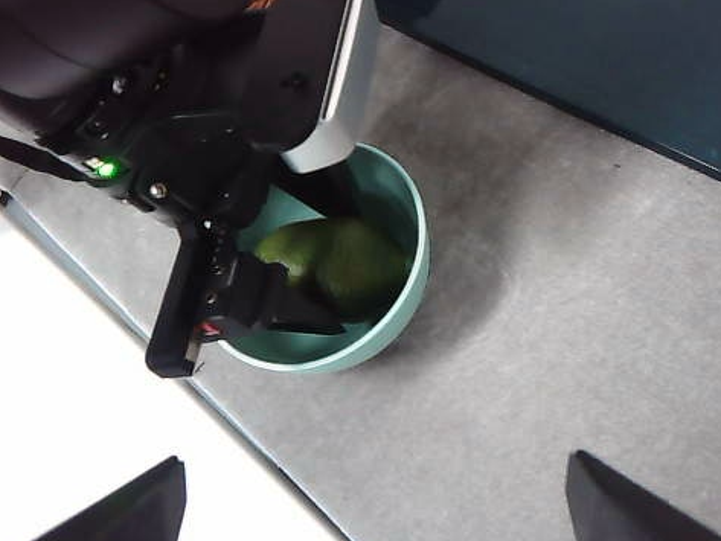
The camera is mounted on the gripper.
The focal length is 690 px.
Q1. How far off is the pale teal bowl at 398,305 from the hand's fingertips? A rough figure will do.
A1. 7 inches

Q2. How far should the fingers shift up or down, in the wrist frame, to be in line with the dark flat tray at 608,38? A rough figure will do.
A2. up 3 inches

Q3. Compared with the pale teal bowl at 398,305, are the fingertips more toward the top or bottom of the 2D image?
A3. bottom

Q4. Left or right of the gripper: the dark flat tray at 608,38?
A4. right

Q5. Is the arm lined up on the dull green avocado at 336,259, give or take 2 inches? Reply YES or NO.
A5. YES

